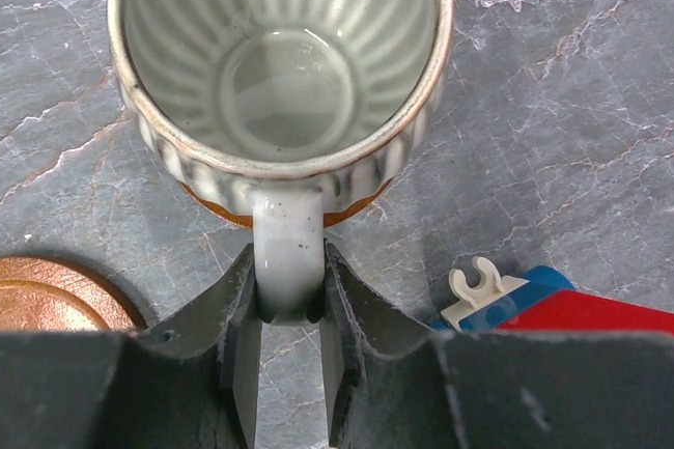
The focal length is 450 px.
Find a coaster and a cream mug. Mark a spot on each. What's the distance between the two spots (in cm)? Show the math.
Coaster: at (12, 293), depth ≈ 17.6 cm
Cream mug: at (281, 47), depth ≈ 17.8 cm
Gap in the image plane ≈ 14.5 cm
Depth gap = 17.8 - 17.6 = 0.2 cm
Total distance = √(gap in the image plane² + depth gap²) = √(14.5² + 0.2²) = 14.5 cm
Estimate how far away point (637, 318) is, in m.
0.110
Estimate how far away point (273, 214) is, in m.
0.122
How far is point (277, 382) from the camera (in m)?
0.188
